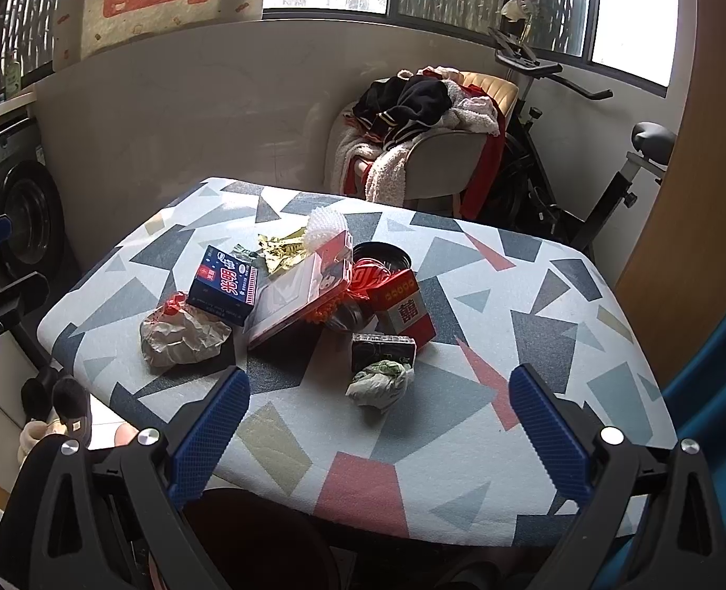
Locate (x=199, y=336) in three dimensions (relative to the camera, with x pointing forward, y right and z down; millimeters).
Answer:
(333, -186, 49)

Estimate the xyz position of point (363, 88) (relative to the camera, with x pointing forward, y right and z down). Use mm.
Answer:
(1194, -10, -892)

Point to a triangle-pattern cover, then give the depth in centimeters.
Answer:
(564, 321), 42.9 centimeters

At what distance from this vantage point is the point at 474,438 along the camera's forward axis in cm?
29.3

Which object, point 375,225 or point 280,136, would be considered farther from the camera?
point 280,136

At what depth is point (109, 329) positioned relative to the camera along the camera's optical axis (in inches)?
14.20

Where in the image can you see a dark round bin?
(265, 558)

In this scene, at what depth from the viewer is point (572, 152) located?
110.9 cm

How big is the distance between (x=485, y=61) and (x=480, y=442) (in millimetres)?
1708

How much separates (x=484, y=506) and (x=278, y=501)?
18.8 centimetres

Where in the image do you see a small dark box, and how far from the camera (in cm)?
[383, 350], 32.5 cm

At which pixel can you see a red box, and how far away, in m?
(402, 308), 0.356 m

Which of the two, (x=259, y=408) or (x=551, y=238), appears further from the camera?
(x=551, y=238)

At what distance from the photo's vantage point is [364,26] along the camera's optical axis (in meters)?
1.00

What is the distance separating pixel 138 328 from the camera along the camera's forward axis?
0.37 metres

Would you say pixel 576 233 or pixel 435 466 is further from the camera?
pixel 576 233

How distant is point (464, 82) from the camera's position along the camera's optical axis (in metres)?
0.95

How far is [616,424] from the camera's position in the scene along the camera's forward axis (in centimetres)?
28.4

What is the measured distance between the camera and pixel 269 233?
57.1 centimetres

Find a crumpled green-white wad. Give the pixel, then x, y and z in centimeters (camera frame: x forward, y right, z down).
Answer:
[381,384], at (29.6, 1.6, 8.5)

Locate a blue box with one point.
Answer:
(226, 282)

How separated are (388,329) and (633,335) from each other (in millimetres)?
444

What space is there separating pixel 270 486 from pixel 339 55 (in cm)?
141.5
